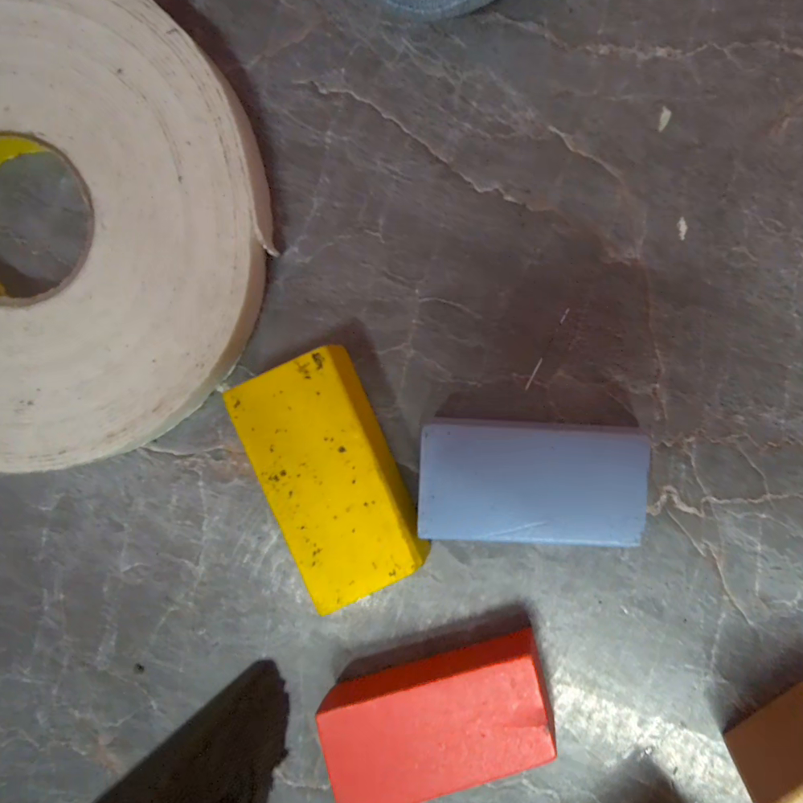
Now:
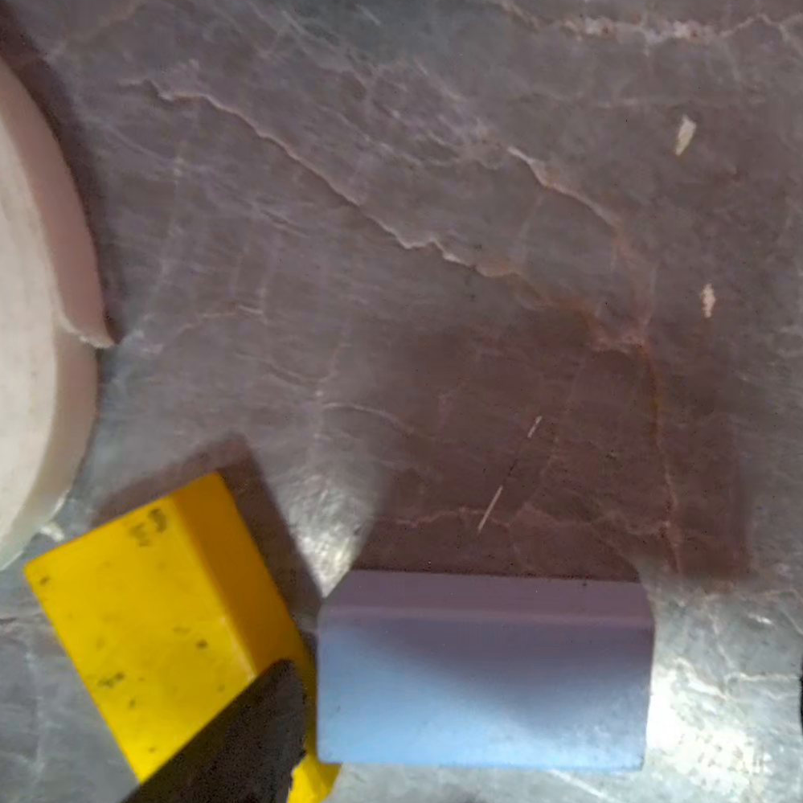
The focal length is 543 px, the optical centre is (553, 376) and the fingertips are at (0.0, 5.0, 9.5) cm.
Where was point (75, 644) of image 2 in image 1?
[254, 449]
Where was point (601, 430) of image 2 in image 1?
[610, 318]
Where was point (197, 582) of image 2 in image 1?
[341, 405]
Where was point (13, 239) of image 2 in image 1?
[229, 177]
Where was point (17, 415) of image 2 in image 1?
[222, 295]
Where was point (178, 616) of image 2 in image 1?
[327, 429]
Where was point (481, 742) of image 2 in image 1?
[531, 525]
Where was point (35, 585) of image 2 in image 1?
[230, 409]
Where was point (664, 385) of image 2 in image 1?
[653, 286]
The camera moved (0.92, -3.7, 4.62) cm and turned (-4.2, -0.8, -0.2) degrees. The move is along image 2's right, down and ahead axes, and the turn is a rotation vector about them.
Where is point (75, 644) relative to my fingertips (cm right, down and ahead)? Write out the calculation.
In image 1: (254, 449)
Lens distortion: small
Without the rotation = (254, 449) rotated by (4.2, 0.8, 0.2) degrees = (266, 407)
Shift in y = 407 − 644 = -237 px
Pixels from centre = 407 − 376 = 31 px
Depth = (focal length × move down − pixels from centre × move ahead) ÷ shift = (543 × (-3.7) − 31 × 4.62) ÷ (-237) = (-2009.1 − 143.22) ÷ (-237) = -2152.32 ÷ (-237) = 9.1 cm
Right of the camera ≈ -8.0 cm
Down from the camera ≈ 4.2 cm
From the fingertips = (right, down, depth) − fingertips = (-8.0, 4.2, 9.1) − (0.0, 5.0, 9.5) = (-8.0, -0.8, -0.4) cm
If I closed now, would that point be between the fingertips? no
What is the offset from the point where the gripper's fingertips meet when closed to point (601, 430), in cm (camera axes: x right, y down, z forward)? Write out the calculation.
In image 1: (610, 318)
Lens distortion: small
Without the rotation = (610, 318) rotated by (4.2, 0.8, 0.2) degrees = (619, 277)
Shift in y = 277 − 430 = -153 px
Pixels from centre = 277 − 376 = -99 px
Depth = (focal length × move down − pixels from centre × move ahead) ÷ shift = (543 × (-3.7) − (-99) × 4.62) ÷ (-153) = (-2009.1 − (-457.38)) ÷ (-153) = -1551.72 ÷ (-153) = 10.1 cm
Right of the camera = (x − centre x) × depth ÷ focal length = (601 − 553) × 10.1 ÷ 543 = 0.9 cm
Down from the camera = (y − centre y) × depth ÷ focal length = (430 − 376) × 10.1 ÷ 543 = 1.0 cm
From the fingertips = (right, down, depth) − fingertips = (0.9, 1.0, 10.1) − (0.0, 5.0, 9.5) = (0.9, -4.0, 0.6) cm
If I closed now, would that point be between the fingertips? no
